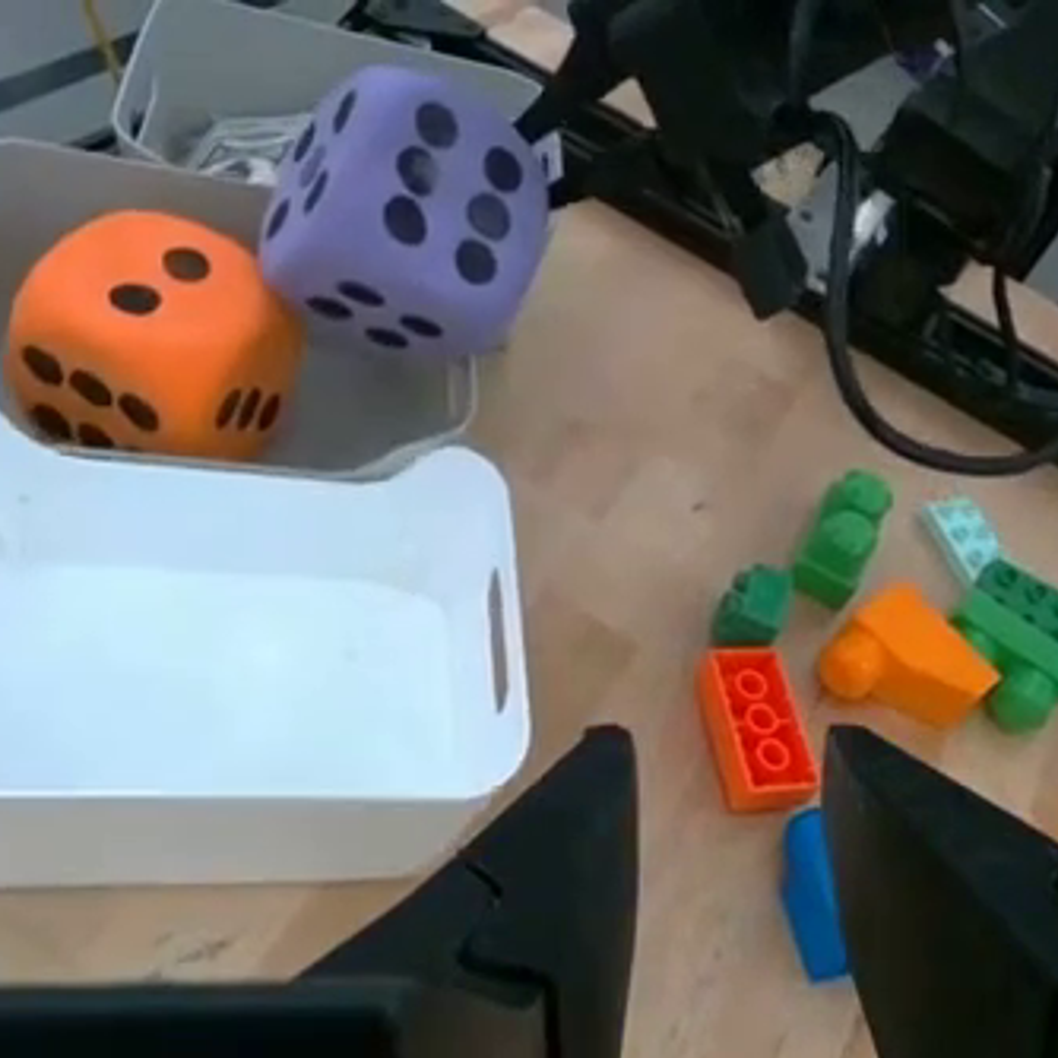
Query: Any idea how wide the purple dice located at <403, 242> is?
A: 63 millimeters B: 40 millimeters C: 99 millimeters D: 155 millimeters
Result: C
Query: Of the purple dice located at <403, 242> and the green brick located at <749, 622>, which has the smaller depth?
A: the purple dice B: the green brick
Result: A
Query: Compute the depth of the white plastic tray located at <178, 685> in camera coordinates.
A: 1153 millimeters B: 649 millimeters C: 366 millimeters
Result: C
